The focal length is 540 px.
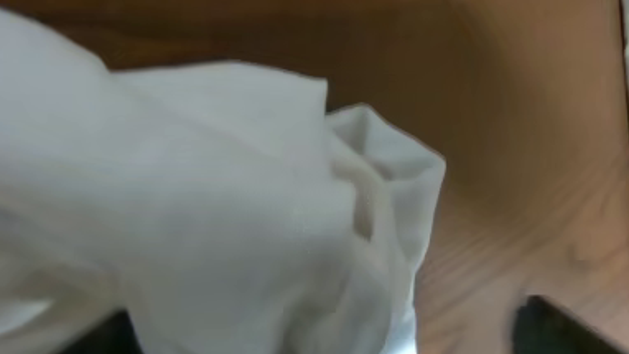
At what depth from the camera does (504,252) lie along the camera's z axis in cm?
32.1

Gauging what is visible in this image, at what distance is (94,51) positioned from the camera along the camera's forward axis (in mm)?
165

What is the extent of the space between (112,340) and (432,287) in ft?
0.721

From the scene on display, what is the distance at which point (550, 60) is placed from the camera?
0.333 metres

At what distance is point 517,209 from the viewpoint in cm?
32.6

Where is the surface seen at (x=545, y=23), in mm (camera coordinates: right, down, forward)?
(147, -97, 325)

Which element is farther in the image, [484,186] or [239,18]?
[484,186]

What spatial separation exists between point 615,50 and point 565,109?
3.50 inches

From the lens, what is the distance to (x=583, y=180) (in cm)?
37.7

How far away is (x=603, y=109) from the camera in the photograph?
1.273 ft

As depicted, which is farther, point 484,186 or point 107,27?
point 484,186

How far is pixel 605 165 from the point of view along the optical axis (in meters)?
0.397

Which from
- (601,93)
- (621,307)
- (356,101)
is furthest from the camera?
(621,307)

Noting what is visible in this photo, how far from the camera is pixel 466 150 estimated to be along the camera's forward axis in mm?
287

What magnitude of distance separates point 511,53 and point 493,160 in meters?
0.064

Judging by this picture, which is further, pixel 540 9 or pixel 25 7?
pixel 540 9

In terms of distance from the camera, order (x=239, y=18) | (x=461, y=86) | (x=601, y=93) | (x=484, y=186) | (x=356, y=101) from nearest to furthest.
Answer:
(x=239, y=18) < (x=356, y=101) < (x=461, y=86) < (x=484, y=186) < (x=601, y=93)

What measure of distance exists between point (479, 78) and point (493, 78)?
1.3 centimetres

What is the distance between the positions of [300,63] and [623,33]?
313mm

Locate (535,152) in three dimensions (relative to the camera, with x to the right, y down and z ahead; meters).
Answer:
(0.141, -0.016, 0.333)

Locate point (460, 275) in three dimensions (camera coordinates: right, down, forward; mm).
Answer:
(81, 54, 296)

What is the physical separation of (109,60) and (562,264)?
0.327 metres

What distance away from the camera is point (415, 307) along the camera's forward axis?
27.5 cm
